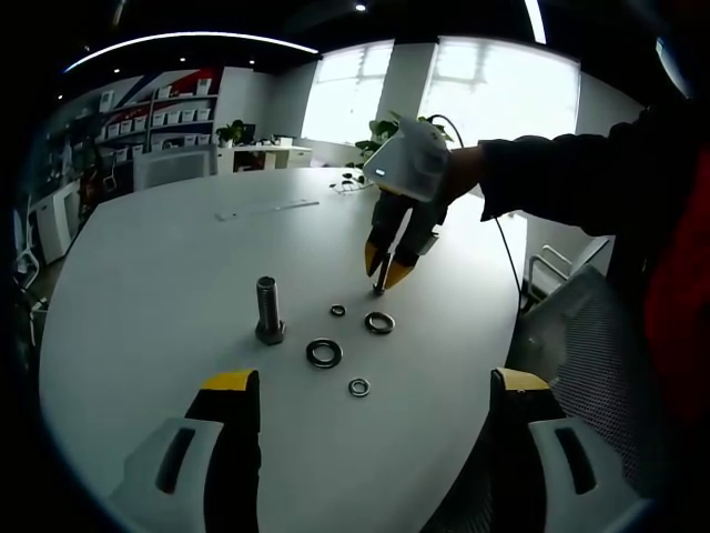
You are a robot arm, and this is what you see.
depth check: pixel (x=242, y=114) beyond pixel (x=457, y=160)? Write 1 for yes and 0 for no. 1
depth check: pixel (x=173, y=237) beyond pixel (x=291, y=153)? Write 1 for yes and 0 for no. 0
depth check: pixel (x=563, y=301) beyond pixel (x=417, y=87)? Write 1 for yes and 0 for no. 0
